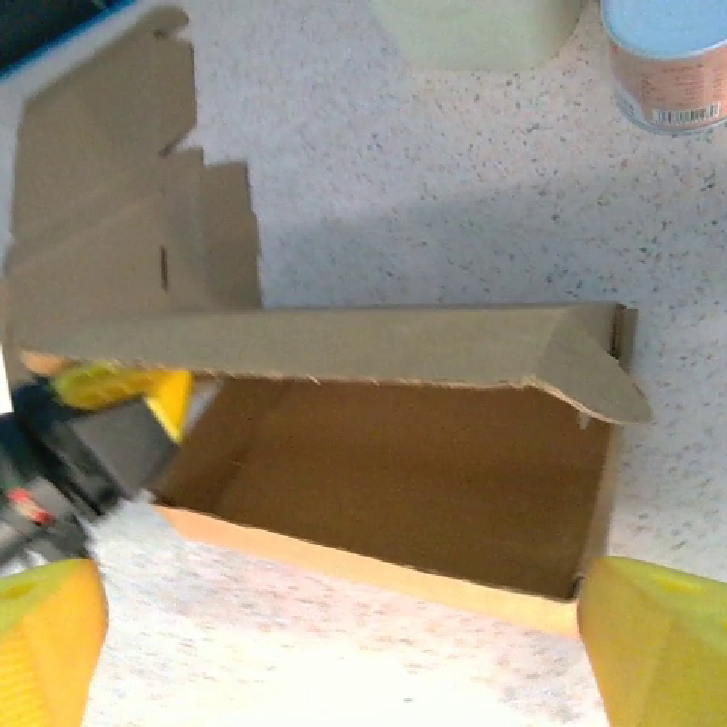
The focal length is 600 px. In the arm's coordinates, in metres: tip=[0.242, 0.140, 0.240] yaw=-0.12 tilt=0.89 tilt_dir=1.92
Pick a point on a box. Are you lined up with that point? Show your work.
Box: at (423, 453)
Spot straight below the gripper: (566, 565)
Offset right in the picture ≈ -0.068 m
Offset up in the picture ≈ 0.057 m
Picture right, in the arm's axes = (cos(yaw), sin(yaw)) = (cos(-0.12), sin(-0.12)) = (0.993, -0.120)
Picture up, in the arm's axes = (-sin(yaw), cos(yaw)) = (0.120, 0.993)
Move = offset right × picture right + offset up × picture up = -0.068 × (0.993, -0.120) + 0.057 × (0.120, 0.993) = (-0.061, 0.065) m
Goal = tip + move = (0.242, 0.140) + (-0.061, 0.065) = (0.181, 0.205) m
Length of the move = √((-0.061)² + 0.065²) = 0.089 m
Lined up (within 0.02 m)? 0.089 ≥ 0.02, so no
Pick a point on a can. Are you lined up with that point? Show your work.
Can: at (691, 61)
Spot straight below the gripper: (566, 565)
Offset right in the picture ≈ 0.083 m
Offset up in the picture ≈ 0.210 m
Picture right, in the arm's axes = (cos(yaw), sin(yaw)) = (cos(-0.12), sin(-0.12)) = (0.993, -0.120)
Picture up, in the arm's axes = (-sin(yaw), cos(yaw)) = (0.120, 0.993)
Move = offset right × picture right + offset up × picture up = 0.083 × (0.993, -0.120) + 0.210 × (0.120, 0.993) = (0.108, 0.199) m
Goal = tip + move = (0.242, 0.140) + (0.108, 0.199) = (0.350, 0.339) m
Length of the move = √(0.108² + 0.199²) = 0.226 m
Lined up (within 0.02 m)? 0.226 ≥ 0.02, so no
